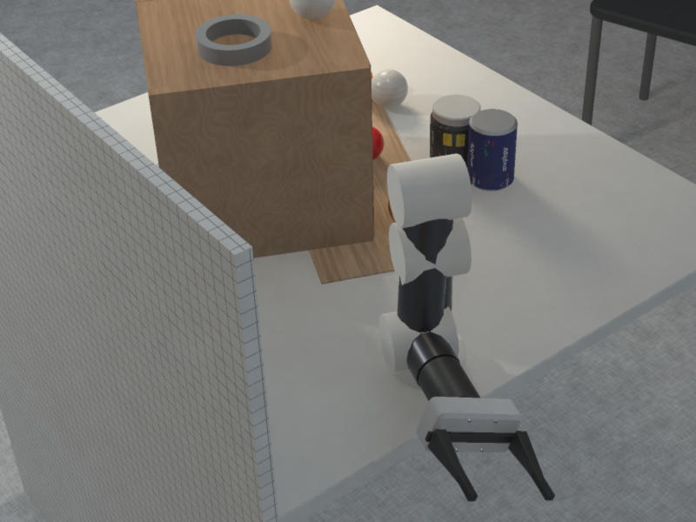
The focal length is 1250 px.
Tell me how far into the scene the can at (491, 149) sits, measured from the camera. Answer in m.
1.90

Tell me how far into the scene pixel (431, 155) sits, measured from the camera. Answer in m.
2.01

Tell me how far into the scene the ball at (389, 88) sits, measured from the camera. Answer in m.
2.11

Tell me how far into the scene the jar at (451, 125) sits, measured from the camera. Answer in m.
1.95

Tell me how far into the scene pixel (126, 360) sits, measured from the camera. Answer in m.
1.60

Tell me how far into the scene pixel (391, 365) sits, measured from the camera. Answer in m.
1.56

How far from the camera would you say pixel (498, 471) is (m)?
2.54

